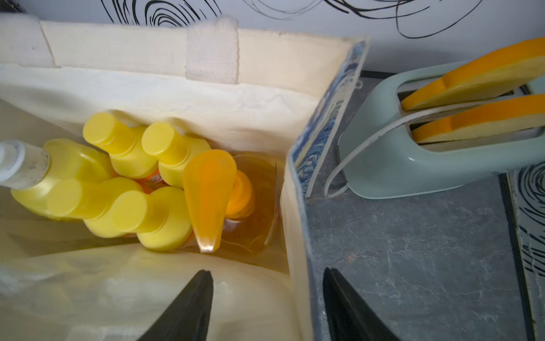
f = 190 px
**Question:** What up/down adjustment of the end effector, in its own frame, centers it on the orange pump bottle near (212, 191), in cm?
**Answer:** up 3.0 cm

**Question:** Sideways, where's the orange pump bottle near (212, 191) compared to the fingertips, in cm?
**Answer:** left 3.1 cm

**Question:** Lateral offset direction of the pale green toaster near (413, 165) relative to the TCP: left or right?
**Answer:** right

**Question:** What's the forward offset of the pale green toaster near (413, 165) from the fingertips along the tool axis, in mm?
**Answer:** roughly 132 mm

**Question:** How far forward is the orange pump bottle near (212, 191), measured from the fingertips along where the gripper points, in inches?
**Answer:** roughly 1.1 in

